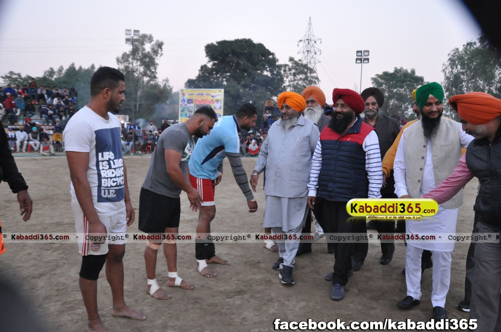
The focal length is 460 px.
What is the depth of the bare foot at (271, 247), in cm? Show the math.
Opposite edges: (264, 247), (277, 247)
Physical size ≈ 15.8 cm
Size in pixels = 277 - 264 = 13 px
Distance = focal length · physical size / size in pixels = 460 · 15.8 / 13 = 559.1 cm
